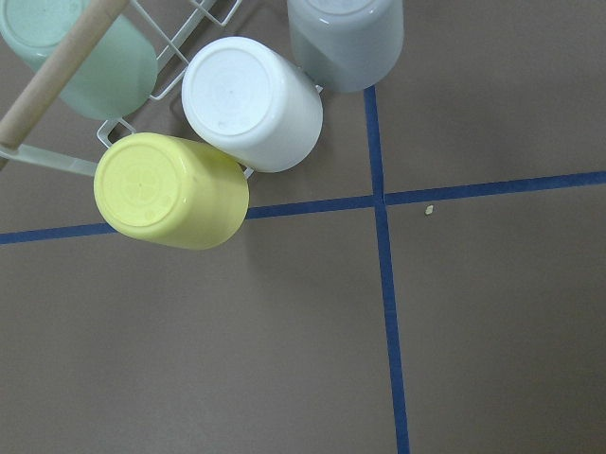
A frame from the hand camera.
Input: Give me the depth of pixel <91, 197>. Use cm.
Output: Depth: 40.7 cm.
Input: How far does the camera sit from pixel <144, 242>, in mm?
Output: About 398 mm from the camera.
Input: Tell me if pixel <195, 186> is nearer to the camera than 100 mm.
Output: no
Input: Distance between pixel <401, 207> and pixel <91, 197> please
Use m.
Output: The distance is about 0.280 m.
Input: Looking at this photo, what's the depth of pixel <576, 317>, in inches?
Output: It's about 13.4 in away.
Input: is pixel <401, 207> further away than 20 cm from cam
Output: yes
